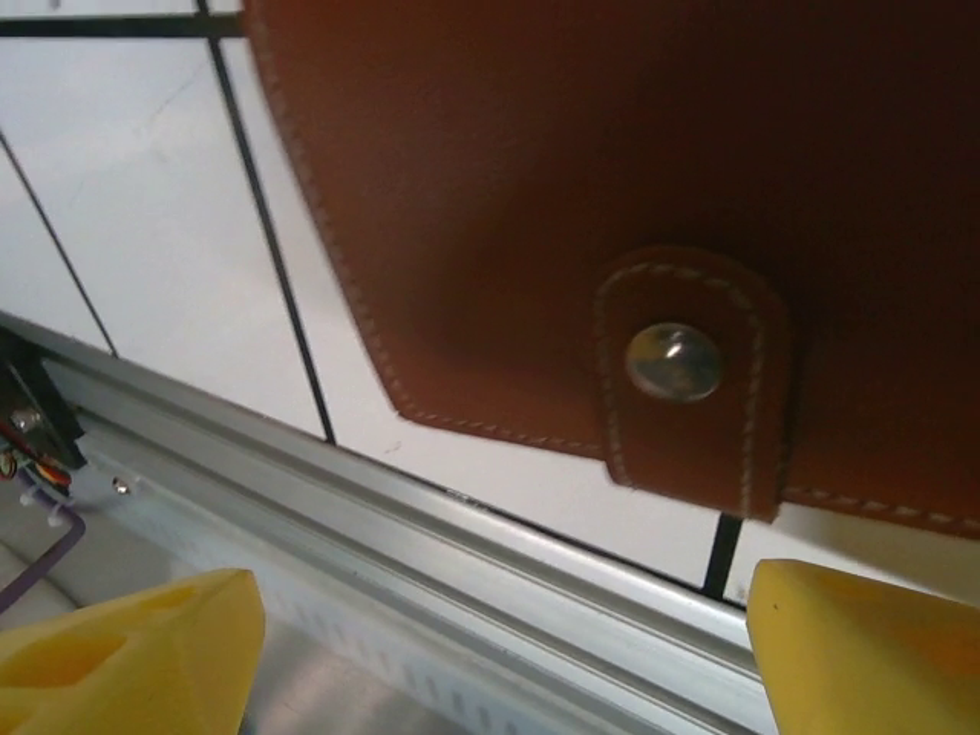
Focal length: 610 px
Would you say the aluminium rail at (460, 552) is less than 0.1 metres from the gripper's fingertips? yes
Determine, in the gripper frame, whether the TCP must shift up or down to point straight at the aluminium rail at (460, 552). down
